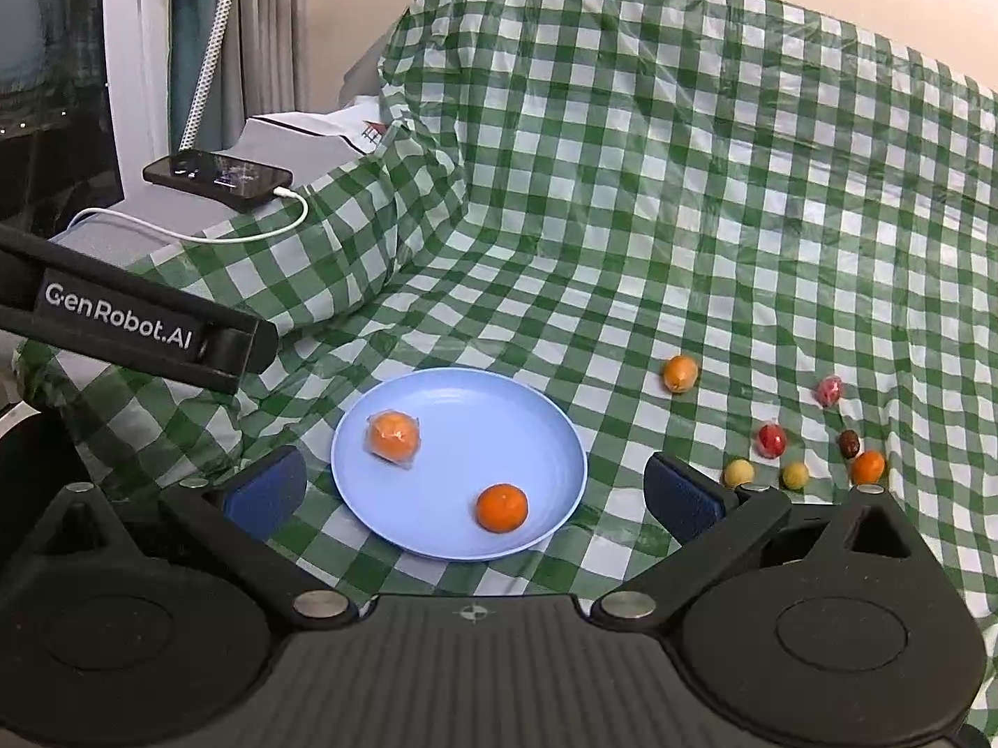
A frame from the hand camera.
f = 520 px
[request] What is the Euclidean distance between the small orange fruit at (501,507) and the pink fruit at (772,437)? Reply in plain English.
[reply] The Euclidean distance from the small orange fruit at (501,507) to the pink fruit at (772,437) measures 27.3 centimeters.
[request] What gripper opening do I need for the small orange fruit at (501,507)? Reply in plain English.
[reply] The small orange fruit at (501,507) is approximately 3.7 centimeters in width.
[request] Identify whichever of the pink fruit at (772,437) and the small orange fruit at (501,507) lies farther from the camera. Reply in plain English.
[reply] Comparing the small orange fruit at (501,507) and the pink fruit at (772,437), the more distant object is the pink fruit.
